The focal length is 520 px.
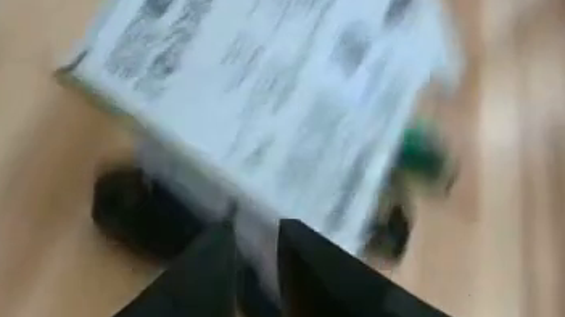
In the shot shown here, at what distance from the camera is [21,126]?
0.231m

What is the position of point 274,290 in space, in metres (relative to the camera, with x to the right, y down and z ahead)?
(-0.005, 0.062, 0.246)

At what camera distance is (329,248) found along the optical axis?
91 millimetres

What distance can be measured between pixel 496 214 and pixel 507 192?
2.4 centimetres

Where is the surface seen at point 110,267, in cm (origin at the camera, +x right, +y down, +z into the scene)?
(-7.6, 4.8, 22.3)

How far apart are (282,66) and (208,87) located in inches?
1.10

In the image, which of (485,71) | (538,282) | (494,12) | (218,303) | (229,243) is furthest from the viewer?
(494,12)

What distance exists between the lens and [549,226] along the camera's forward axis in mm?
371

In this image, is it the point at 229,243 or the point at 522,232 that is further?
the point at 522,232

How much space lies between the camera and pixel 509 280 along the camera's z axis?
331 mm

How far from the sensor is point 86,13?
27.6 cm

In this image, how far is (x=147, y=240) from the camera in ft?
0.737

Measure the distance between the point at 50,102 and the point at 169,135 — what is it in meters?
0.135

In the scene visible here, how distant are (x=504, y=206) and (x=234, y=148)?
26.1cm

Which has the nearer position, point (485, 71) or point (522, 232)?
point (522, 232)

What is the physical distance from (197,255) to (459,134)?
1.040 ft

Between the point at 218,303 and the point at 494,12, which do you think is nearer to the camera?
the point at 218,303

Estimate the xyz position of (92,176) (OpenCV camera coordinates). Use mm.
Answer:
(-90, 8, 237)

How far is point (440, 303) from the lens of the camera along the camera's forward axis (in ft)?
0.982

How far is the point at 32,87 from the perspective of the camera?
0.794 ft

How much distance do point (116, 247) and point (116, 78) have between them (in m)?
0.119

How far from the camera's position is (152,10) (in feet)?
0.457

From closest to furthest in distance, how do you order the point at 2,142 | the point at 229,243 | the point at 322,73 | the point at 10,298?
the point at 229,243 < the point at 322,73 < the point at 10,298 < the point at 2,142
